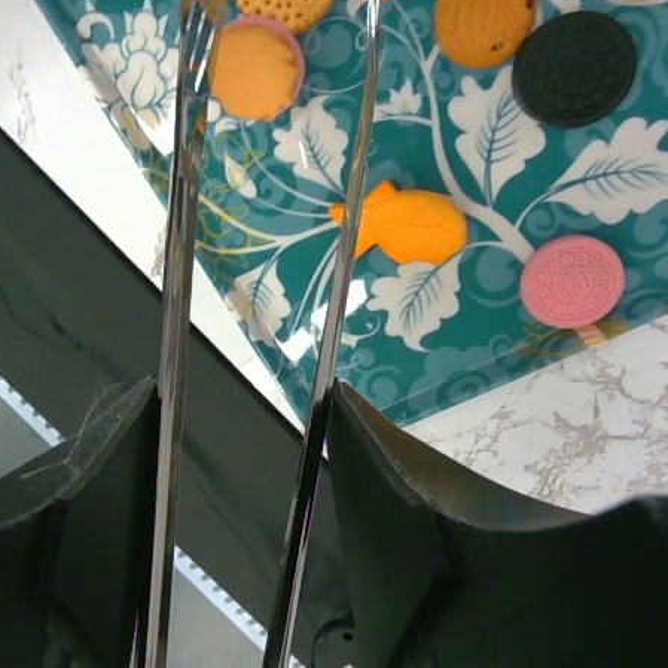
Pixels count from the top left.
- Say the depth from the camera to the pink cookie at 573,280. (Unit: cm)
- ~26.9 centimetres
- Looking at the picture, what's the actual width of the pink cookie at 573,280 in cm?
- ~4.5 centimetres
